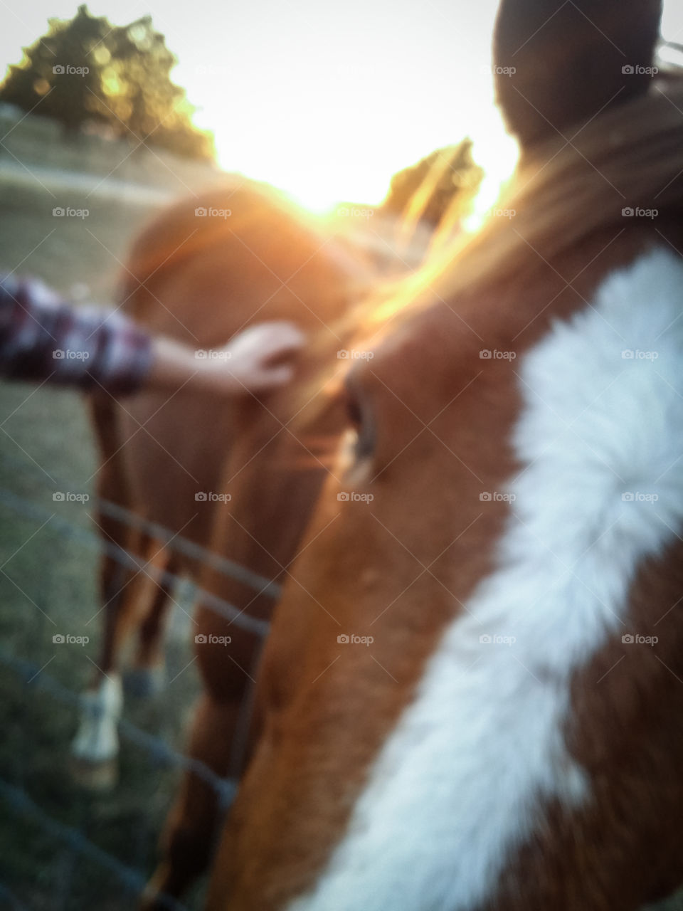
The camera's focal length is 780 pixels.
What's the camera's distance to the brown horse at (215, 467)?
146.3 centimetres.
